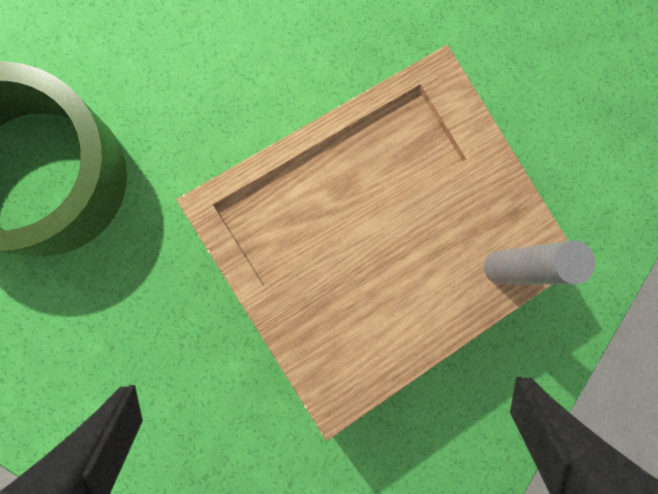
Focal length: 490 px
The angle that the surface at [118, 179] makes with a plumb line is 0°.
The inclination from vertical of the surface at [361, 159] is 90°.
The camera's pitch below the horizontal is 81°.
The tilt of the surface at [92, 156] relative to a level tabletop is 0°.
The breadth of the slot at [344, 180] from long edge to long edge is 2 inches.
